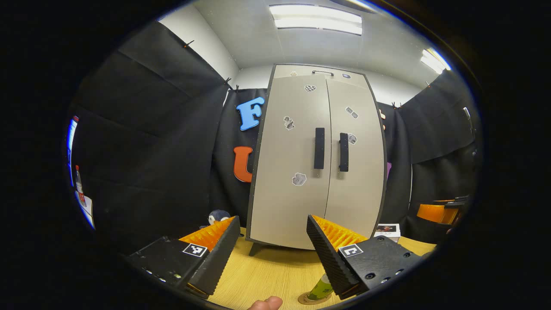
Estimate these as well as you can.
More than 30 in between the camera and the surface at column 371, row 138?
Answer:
No.
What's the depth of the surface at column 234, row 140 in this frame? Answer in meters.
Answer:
1.050 m.
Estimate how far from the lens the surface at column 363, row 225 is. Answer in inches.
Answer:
13.8 in.
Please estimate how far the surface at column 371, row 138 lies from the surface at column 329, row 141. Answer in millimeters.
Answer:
172 mm.
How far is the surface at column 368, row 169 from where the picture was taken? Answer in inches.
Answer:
15.6 in.
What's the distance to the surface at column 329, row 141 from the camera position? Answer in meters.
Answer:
0.437 m.
